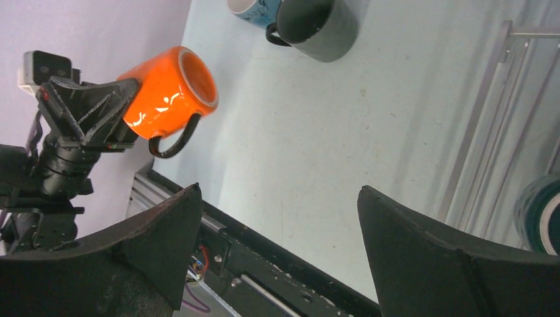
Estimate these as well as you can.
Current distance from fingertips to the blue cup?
Approximately 35.5 cm.
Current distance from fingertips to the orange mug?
Approximately 19.8 cm.
